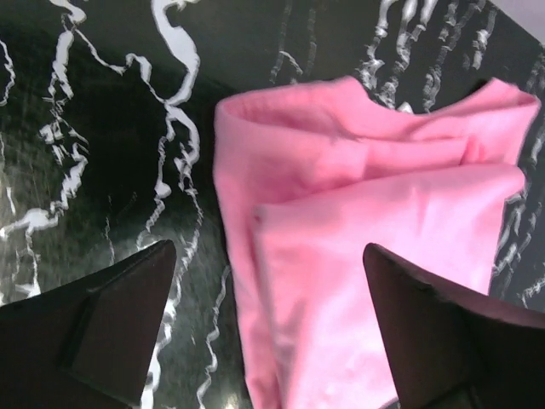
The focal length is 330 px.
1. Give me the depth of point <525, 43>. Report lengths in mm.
~269 mm
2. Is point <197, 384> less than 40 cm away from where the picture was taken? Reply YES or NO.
YES
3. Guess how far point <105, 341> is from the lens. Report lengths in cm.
~8.9 cm
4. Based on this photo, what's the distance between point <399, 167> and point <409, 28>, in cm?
~9.0 cm
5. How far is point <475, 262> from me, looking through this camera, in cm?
~27.4 cm
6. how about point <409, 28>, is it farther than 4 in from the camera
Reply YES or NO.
YES
